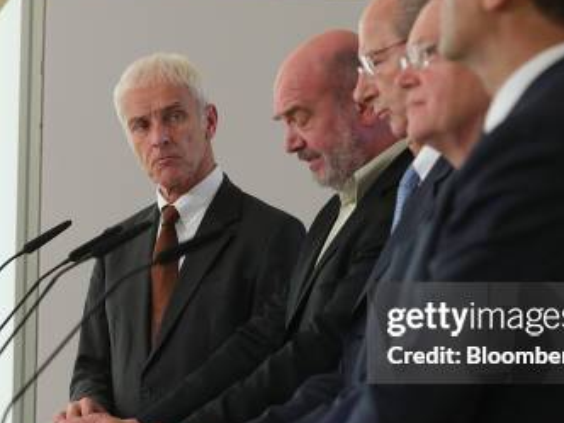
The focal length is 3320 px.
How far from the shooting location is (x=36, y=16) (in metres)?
11.3

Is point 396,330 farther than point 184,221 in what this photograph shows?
No

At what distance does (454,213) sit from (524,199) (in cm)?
19

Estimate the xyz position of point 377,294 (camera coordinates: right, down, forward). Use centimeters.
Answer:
(15, 13, 504)

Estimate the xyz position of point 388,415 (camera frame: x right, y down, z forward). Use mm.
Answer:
(140, 268, 4363)

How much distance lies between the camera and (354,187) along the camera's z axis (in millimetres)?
7512

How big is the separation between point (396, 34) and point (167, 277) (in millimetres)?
2915

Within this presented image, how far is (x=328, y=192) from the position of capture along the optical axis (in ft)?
36.1

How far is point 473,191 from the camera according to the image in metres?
4.37

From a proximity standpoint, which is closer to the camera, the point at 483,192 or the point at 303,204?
the point at 483,192

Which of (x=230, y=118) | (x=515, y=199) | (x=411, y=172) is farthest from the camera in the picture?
(x=230, y=118)

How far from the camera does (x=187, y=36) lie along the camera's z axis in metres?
11.2

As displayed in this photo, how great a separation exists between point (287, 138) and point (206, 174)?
6.46 feet

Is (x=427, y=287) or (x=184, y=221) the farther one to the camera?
(x=184, y=221)

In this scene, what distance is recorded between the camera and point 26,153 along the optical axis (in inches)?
442

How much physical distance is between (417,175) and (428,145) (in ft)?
2.76

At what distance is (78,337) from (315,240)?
2879mm

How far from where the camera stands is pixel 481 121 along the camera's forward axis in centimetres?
534

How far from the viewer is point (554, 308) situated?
172 inches

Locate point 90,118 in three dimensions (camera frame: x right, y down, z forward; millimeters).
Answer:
(-638, -312, 11093)

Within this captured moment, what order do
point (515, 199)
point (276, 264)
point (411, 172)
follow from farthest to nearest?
1. point (276, 264)
2. point (411, 172)
3. point (515, 199)

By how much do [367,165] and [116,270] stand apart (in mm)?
2682

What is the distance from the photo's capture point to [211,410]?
7503 millimetres
